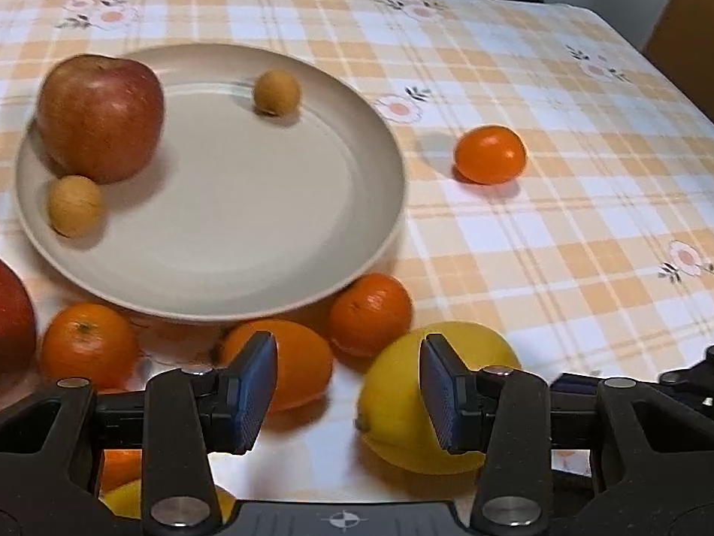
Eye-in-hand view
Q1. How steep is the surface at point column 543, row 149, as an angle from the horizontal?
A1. 0°

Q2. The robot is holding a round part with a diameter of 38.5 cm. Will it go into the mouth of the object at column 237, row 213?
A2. nope

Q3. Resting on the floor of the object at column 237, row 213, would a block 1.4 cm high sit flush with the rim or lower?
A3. yep

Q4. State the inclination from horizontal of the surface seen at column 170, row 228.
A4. 2°

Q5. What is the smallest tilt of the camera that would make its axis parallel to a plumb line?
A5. 40°

